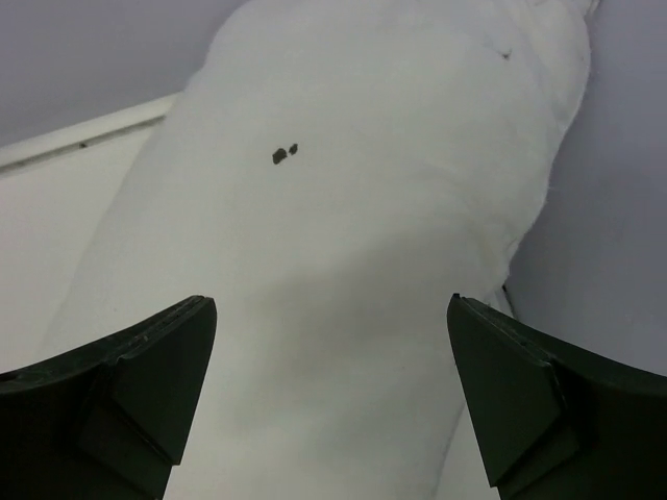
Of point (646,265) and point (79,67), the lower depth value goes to point (646,265).
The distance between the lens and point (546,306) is 40.0 cm.
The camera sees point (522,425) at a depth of 9.3 cm.
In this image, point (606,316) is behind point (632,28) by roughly 9.9 cm.
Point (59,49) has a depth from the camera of 33.3 cm.
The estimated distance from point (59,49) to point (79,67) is 2.6 cm.
